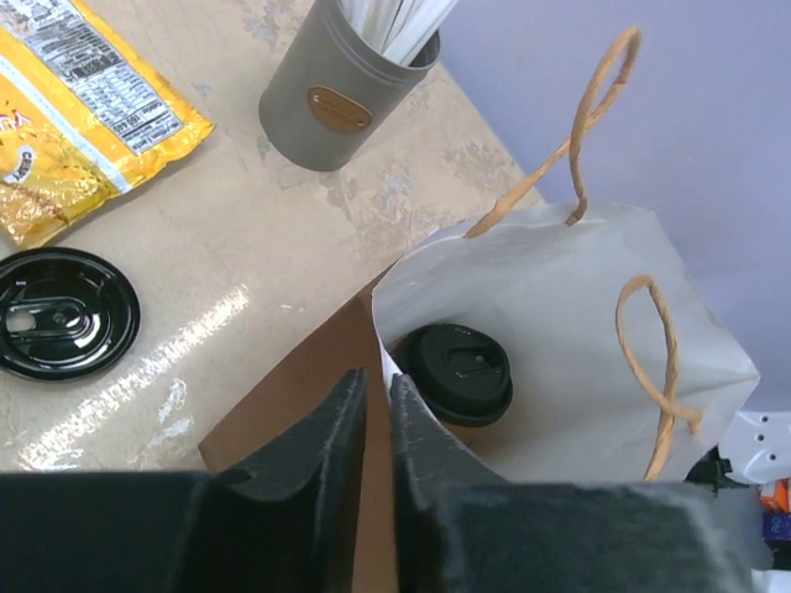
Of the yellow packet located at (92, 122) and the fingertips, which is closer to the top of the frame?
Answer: The yellow packet located at (92, 122) is nearer the top of the frame than the fingertips.
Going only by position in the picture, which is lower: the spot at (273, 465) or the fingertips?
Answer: The spot at (273, 465) is lower in the picture.
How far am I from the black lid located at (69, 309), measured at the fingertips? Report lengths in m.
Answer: I'd put it at 0.273 m.
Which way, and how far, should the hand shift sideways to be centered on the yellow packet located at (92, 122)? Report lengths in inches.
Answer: Estimate: 8.6 in to the left.
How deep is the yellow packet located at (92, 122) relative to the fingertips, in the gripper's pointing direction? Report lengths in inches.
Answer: Around 9.8 in forward.
